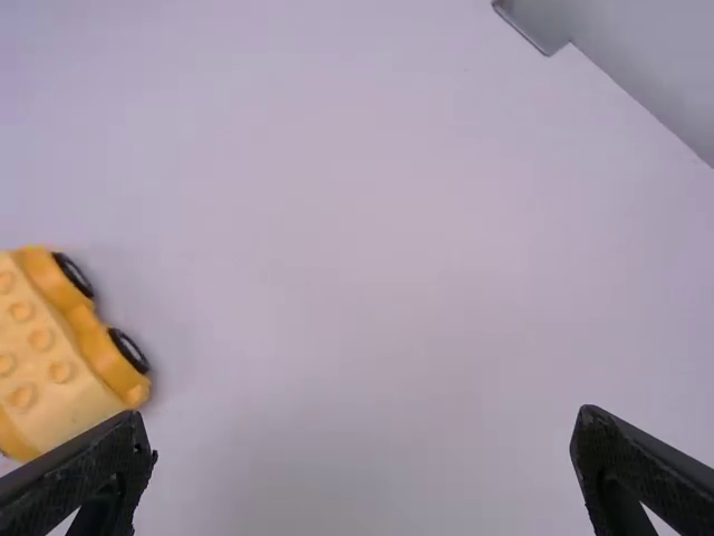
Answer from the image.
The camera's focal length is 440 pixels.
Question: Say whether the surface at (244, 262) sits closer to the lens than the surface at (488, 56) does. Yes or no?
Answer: Yes

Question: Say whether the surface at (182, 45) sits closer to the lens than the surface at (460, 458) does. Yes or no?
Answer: No

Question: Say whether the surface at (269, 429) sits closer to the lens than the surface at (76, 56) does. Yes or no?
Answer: Yes

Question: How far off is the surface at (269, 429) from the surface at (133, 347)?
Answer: 7.8 centimetres

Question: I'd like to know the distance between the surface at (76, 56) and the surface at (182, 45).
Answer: 6.4 centimetres

